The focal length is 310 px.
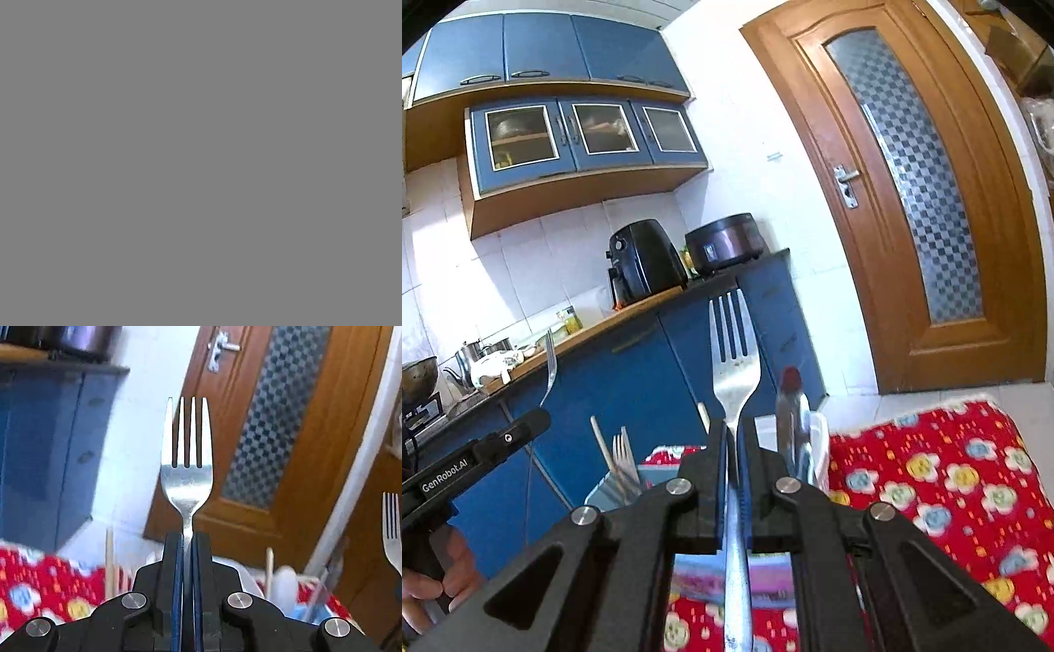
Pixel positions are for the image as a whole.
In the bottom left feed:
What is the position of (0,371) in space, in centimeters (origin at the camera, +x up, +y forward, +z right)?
(22.8, 49.7, -40.5)

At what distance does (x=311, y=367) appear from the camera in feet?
4.032

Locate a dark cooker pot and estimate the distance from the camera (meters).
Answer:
(84,332), 0.953 meters

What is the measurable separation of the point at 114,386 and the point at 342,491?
3.853ft

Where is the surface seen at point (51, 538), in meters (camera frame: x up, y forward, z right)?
(-0.201, 1.083, -0.568)

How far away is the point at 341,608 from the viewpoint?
0.468 metres

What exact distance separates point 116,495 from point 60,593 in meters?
1.184

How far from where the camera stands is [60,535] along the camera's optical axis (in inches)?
45.75

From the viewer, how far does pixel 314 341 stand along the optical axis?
1185 mm

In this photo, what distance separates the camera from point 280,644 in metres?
0.065

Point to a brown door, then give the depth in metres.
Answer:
[297, 357], 1.215 metres

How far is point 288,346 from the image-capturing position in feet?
3.937

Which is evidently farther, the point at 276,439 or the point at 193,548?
the point at 276,439

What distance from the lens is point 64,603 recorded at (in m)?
0.332

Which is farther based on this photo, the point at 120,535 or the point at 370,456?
the point at 120,535

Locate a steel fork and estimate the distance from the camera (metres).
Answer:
(188, 471), 0.138 metres

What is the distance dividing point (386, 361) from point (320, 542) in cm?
96.6

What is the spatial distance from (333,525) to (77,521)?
1.231 metres

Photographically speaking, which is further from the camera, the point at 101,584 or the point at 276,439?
the point at 276,439

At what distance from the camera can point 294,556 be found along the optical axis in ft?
5.038
